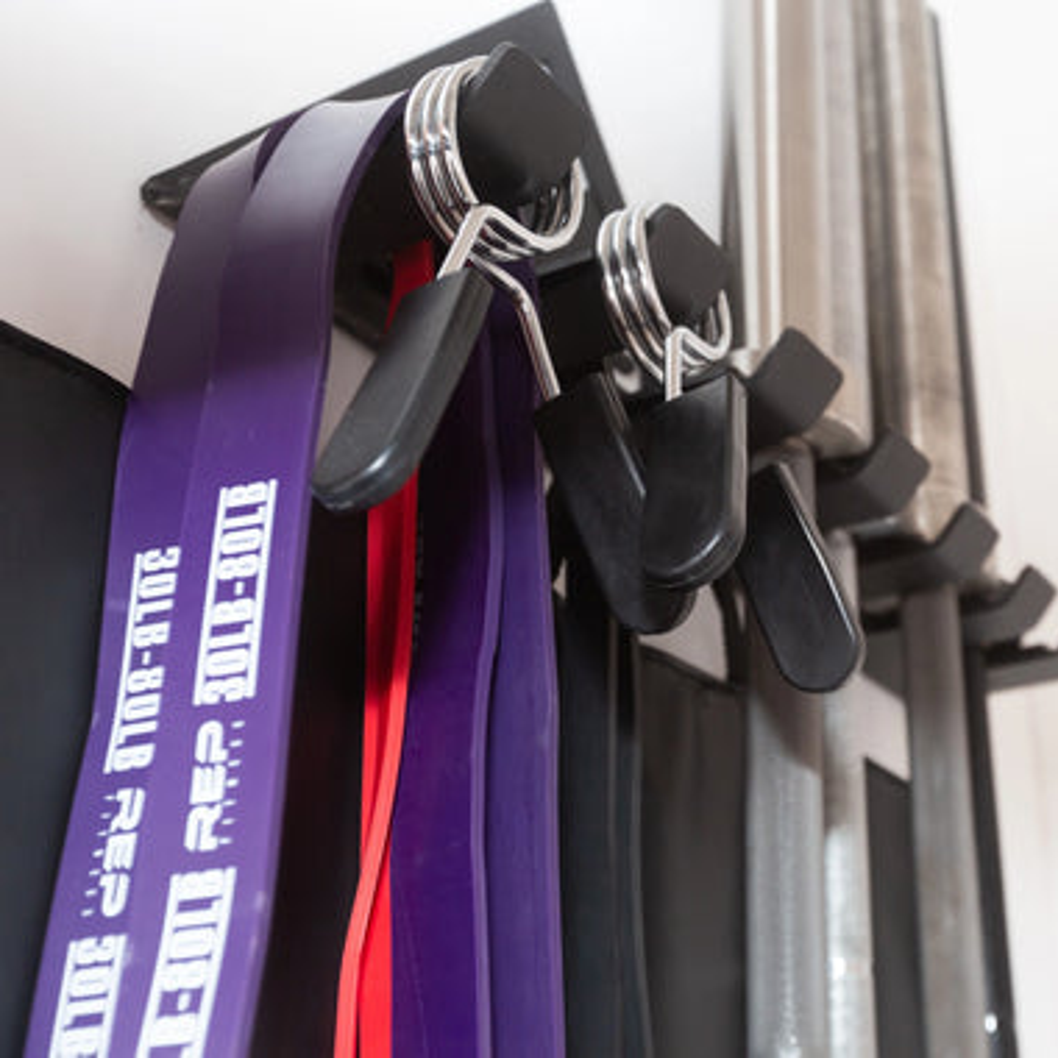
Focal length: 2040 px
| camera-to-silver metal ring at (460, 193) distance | 62 cm |
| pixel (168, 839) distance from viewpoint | 53 cm |
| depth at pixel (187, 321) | 63 cm |
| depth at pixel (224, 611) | 56 cm |
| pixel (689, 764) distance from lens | 79 cm |
